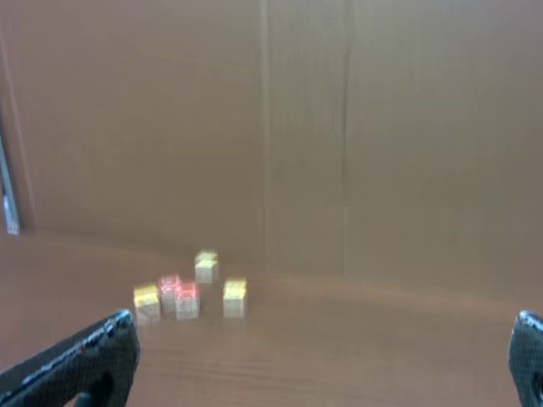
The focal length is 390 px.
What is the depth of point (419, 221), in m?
0.61
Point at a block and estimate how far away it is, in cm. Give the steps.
Pixel: (147, 293)
Edges: (144, 287), (149, 322)
Apparent size = √((149 - 144)² + (322 - 287)²) = 35 px
Actual size ≈ 4.9 cm
Depth = focal length × actual size / apparent size = 390 × 4.9 / 35 = 54.6 cm
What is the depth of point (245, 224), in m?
0.71
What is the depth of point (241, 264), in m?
0.71
